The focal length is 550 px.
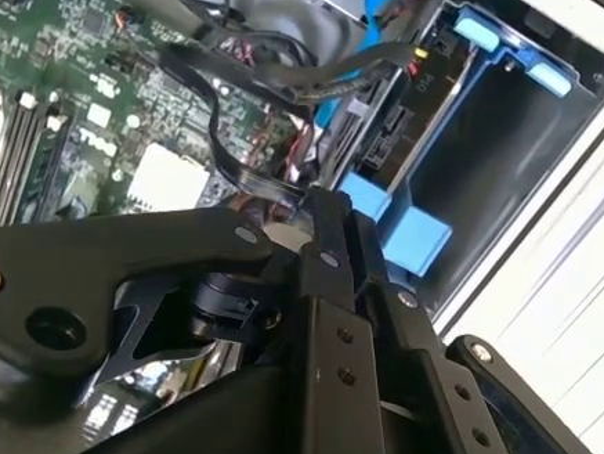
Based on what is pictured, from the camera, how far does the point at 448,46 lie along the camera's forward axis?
0.207 metres

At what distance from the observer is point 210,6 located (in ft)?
1.116

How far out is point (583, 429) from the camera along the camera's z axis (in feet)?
1.422

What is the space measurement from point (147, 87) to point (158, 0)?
0.176 feet

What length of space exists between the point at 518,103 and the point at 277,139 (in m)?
0.151

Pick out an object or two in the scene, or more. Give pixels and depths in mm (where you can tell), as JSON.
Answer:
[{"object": "flat black disk wire", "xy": [216, 144]}, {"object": "dark disk", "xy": [397, 125], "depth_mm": 221}]

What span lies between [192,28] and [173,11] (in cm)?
1.6

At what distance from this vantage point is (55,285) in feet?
0.251

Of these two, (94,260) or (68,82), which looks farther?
(68,82)

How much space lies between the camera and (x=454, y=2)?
197 mm

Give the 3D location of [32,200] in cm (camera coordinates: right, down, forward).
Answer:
(-18.5, -1.8, 38.1)

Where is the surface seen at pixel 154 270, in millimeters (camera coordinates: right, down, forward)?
(-24, 7, 92)

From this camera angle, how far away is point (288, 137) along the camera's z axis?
35.1cm

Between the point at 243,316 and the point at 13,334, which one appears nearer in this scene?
the point at 13,334

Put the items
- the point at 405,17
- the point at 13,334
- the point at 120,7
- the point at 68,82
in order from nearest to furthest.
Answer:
the point at 13,334 → the point at 405,17 → the point at 120,7 → the point at 68,82

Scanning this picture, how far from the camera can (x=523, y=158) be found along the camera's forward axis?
0.804 feet

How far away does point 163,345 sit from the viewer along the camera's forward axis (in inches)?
4.03

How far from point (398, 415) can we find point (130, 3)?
32.5 centimetres
